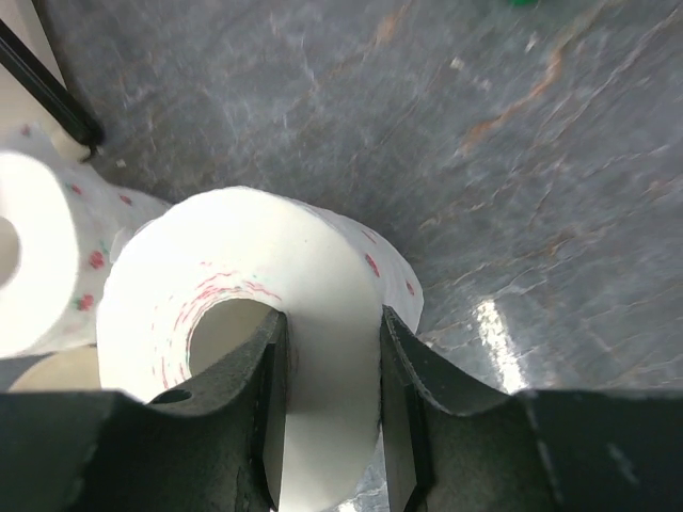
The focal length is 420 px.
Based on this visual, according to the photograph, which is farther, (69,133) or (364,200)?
(69,133)

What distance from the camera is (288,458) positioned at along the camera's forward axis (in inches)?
5.14

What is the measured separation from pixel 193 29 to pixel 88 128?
0.376 ft

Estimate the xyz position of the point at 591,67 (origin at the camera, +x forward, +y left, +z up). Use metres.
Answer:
(0.256, -0.156, 0.117)

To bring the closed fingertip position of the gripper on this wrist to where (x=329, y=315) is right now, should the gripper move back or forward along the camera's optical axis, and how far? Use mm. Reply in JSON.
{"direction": "back", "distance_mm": 21}

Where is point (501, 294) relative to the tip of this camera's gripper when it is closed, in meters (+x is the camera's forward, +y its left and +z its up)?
(0.109, -0.102, -0.003)

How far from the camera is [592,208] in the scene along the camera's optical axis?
24.9 centimetres

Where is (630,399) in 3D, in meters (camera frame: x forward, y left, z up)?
(0.033, -0.024, -0.012)

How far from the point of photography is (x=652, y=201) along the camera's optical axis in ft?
0.79

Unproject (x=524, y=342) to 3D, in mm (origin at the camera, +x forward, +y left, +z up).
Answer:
(252, -112, -52)

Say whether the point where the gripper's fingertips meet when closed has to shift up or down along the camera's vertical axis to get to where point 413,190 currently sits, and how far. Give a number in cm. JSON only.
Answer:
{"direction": "up", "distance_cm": 6.5}

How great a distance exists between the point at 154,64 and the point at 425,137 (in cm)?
22.9

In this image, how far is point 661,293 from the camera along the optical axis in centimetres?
23.7

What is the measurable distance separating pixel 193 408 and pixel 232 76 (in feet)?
1.00

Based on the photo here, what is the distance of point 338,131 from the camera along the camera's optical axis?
29.2 centimetres

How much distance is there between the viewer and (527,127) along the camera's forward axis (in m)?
0.26

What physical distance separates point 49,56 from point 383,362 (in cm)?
39.7

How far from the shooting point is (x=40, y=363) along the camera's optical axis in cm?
32.2

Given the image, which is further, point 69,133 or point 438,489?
point 69,133

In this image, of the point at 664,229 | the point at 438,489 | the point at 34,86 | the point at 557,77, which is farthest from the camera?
the point at 34,86

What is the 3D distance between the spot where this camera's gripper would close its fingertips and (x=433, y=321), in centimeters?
13.4

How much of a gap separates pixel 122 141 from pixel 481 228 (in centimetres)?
28.7

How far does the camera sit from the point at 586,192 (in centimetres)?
25.1

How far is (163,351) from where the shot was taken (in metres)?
0.14

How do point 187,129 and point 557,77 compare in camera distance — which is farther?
point 187,129

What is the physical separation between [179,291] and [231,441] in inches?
3.46

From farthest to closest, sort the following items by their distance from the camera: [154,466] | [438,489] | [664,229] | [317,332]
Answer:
1. [664,229]
2. [317,332]
3. [438,489]
4. [154,466]
